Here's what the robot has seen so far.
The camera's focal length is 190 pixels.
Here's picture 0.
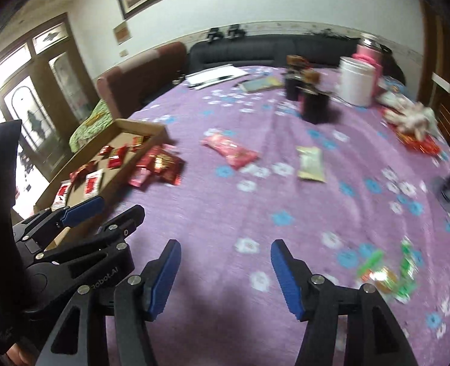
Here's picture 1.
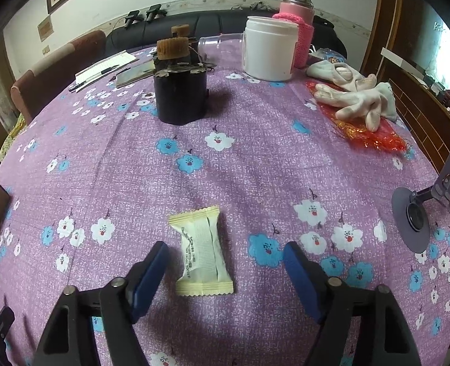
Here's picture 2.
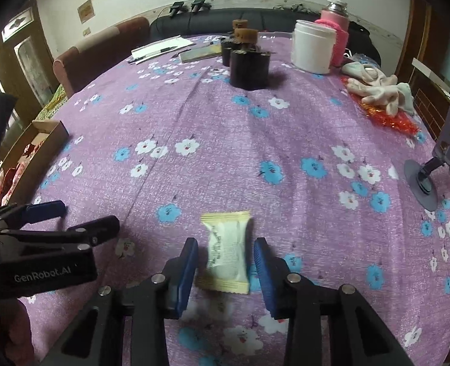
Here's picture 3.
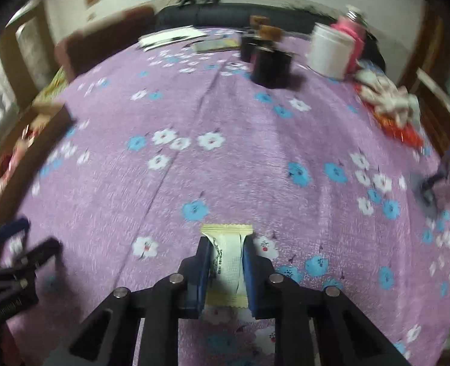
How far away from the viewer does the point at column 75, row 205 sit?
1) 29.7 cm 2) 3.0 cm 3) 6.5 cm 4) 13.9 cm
4
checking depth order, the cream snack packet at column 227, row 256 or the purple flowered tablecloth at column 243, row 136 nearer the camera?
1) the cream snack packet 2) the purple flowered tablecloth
1
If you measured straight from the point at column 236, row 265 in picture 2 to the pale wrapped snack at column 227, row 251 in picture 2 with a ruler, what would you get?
1.2 cm
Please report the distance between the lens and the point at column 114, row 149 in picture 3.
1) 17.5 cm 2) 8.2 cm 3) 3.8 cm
1
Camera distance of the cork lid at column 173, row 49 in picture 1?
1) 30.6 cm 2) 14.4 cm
2
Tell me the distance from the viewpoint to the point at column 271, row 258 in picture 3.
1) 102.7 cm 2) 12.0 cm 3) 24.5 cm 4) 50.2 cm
2
